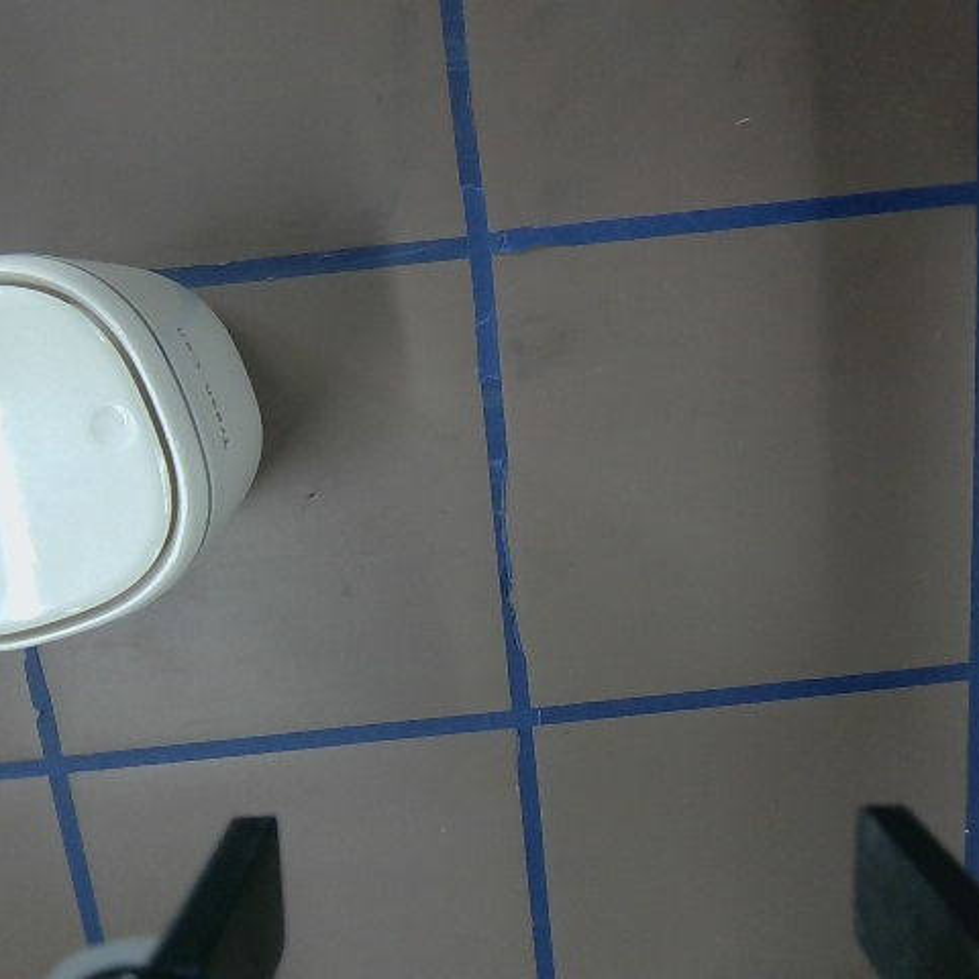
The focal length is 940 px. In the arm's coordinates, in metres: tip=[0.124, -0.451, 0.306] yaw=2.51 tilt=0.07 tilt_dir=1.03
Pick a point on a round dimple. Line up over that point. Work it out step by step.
Round dimple: at (113, 427)
Spot straight below the gripper: (513, 504)
Offset right in the image ≈ -0.137 m
Offset up in the image ≈ 0.056 m
Image right, in the arm's axes = (cos(yaw), sin(yaw)) = (cos(2.51), sin(2.51)) = (-0.807, 0.590)
Image up, in the arm's axes = (-sin(yaw), cos(yaw)) = (-0.590, -0.807)
Move = offset right × image right + offset up × image up = -0.137 × (-0.807, 0.590) + 0.056 × (-0.590, -0.807) = (0.078, -0.126) m
Target = tip + move = (0.124, -0.451) + (0.078, -0.126) = (0.202, -0.577) m
Length of the move = √(0.078² + (-0.126)²) = 0.148 m
Lined up to begin with (within 0.02 m)? 0.148 ≥ 0.02, so no
